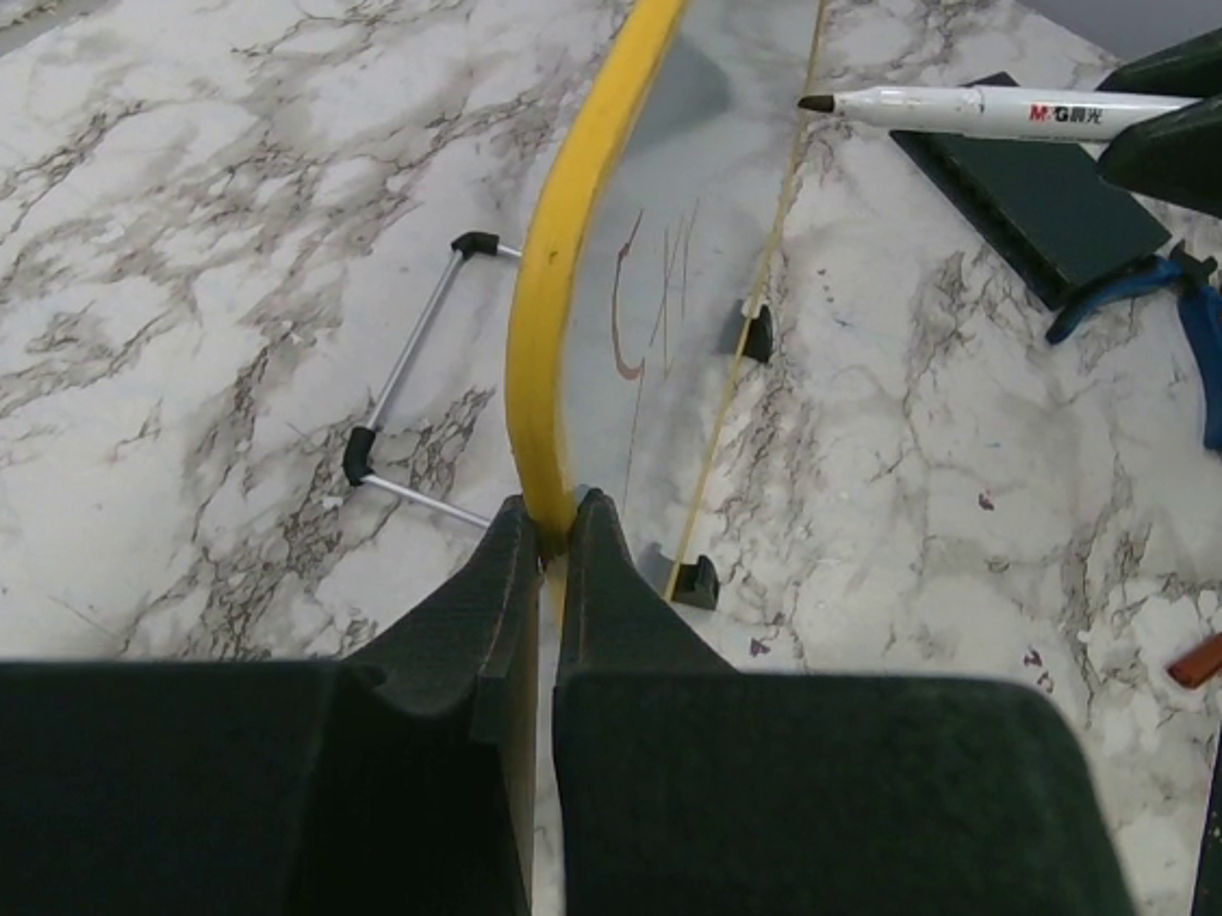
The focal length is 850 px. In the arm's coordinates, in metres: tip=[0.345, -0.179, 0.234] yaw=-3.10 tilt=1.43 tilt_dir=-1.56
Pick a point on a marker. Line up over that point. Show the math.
Marker: pixel (979, 111)
Spot straight below the gripper: (492, 745)
Offset right in the image ≈ 0.077 m
Offset up in the image ≈ 0.076 m
Image right, in the arm's axes = (cos(yaw), sin(yaw)) = (cos(-3.10), sin(-3.10)) = (-0.999, -0.042)
Image up, in the arm's axes = (-sin(yaw), cos(yaw)) = (0.042, -0.999)
Move = offset right × image right + offset up × image up = 0.077 × (-0.999, -0.042) + 0.076 × (0.042, -0.999) = (-0.074, -0.079) m
New position = tip + move = (0.345, -0.179) + (-0.074, -0.079) = (0.271, -0.258) m
Distance to move = √((-0.074)² + (-0.079)²) = 0.108 m
Lined up before the move (within 0.02 m)? 0.108 ≥ 0.02, so no
